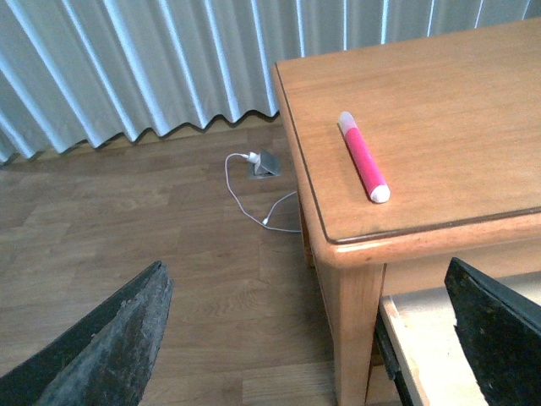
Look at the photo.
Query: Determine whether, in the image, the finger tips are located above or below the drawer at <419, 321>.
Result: above
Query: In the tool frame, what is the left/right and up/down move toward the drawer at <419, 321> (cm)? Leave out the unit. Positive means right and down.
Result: 17.4, 25.6
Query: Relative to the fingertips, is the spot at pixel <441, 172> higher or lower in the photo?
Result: higher
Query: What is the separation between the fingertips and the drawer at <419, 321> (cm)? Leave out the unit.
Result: 37.3
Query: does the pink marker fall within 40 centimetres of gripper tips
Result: yes
